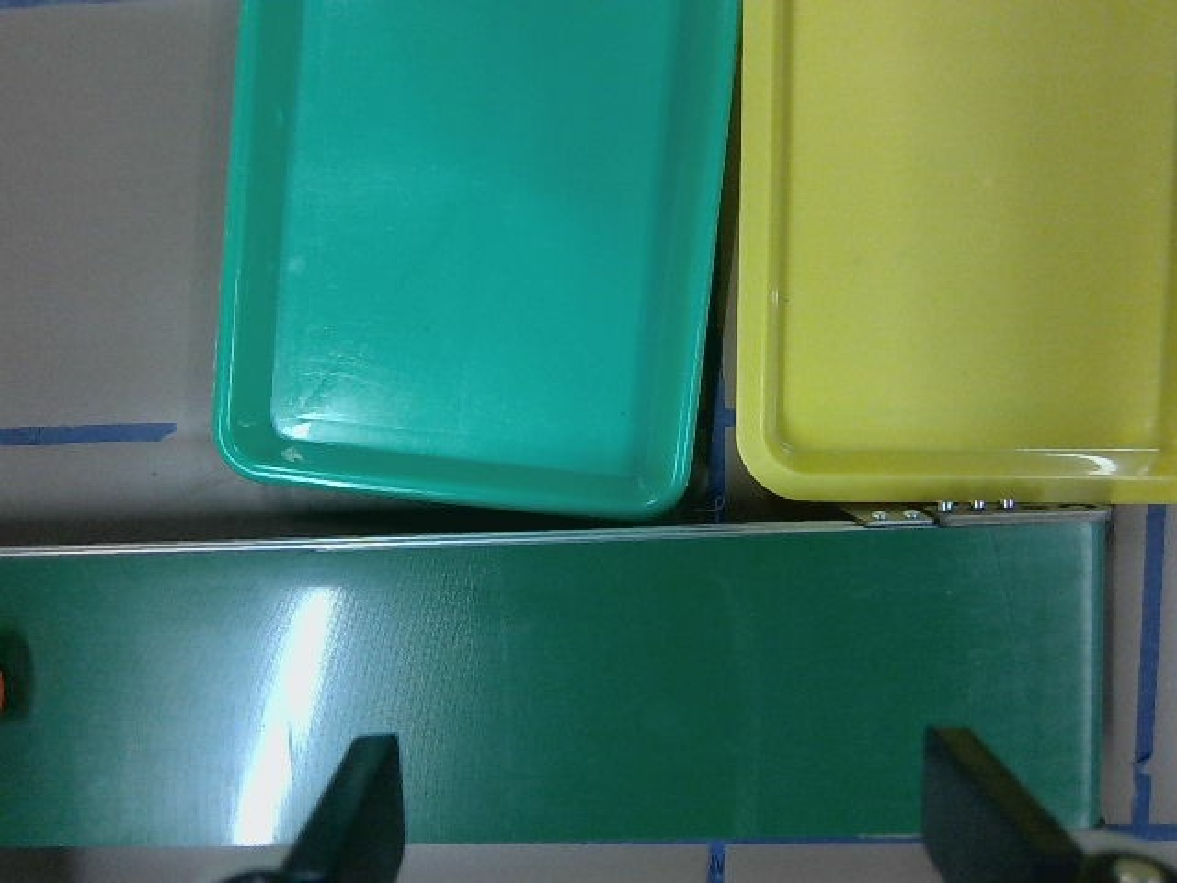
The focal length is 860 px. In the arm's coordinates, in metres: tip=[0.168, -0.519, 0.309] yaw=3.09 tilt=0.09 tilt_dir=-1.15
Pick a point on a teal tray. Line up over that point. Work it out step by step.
Teal tray: at (475, 183)
Going straight down, the gripper lands at: (641, 549)
Error right in the image ~ -0.085 m
Error up in the image ~ 0.189 m
Image right, in the arm's axes = (cos(yaw), sin(yaw)) = (cos(3.09), sin(3.09)) = (-0.999, 0.052)
Image up, in the arm's axes = (-sin(yaw), cos(yaw)) = (-0.052, -0.999)
Move = error right * image right + error up * image up = -0.085 * (-0.999, 0.052) + 0.189 * (-0.052, -0.999) = (0.075, -0.193) m
New position = tip + move = (0.168, -0.519) + (0.075, -0.193) = (0.243, -0.712) m
Distance to move = sqrt(0.075**2 + (-0.193)**2) = 0.207 m
Already lined up (within 0.02 m)? 0.207 >= 0.02, so no
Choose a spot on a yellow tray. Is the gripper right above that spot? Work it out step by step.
Yellow tray: at (959, 335)
Going straight down, the gripper lands at: (641, 549)
Error right in the image ~ 0.170 m
Error up in the image ~ 0.102 m
Image right, in the arm's axes = (cos(yaw), sin(yaw)) = (cos(3.09), sin(3.09)) = (-0.999, 0.052)
Image up, in the arm's axes = (-sin(yaw), cos(yaw)) = (-0.052, -0.999)
Move = error right * image right + error up * image up = 0.170 * (-0.999, 0.052) + 0.102 * (-0.052, -0.999) = (-0.175, -0.093) m
New position = tip + move = (0.168, -0.519) + (-0.175, -0.093) = (-0.007, -0.612) m
Distance to move = sqrt((-0.175)**2 + (-0.093)**2) = 0.198 m
Lined up (within 0.02 m)? 0.198 >= 0.02, so no
